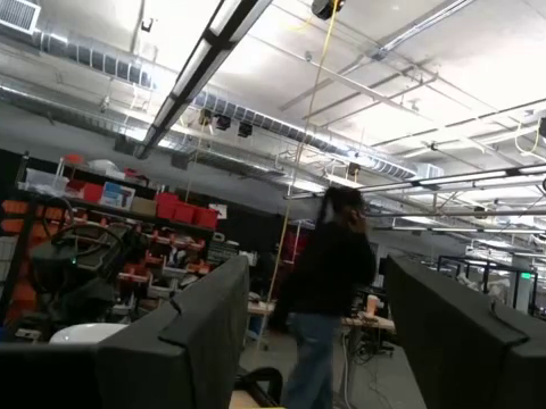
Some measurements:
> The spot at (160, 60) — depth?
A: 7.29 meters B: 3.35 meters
B: 3.35 meters
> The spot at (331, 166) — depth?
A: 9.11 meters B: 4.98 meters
B: 4.98 meters
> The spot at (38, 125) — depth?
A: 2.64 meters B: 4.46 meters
B: 4.46 meters
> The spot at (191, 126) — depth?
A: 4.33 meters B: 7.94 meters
A: 4.33 meters
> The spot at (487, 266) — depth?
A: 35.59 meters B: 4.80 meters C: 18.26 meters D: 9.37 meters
B: 4.80 meters
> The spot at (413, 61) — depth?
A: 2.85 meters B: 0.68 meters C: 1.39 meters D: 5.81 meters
A: 2.85 meters
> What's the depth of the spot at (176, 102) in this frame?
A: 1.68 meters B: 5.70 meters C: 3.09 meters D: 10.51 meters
C: 3.09 meters
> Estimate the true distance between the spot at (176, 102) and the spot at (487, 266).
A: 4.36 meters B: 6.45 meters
A: 4.36 meters
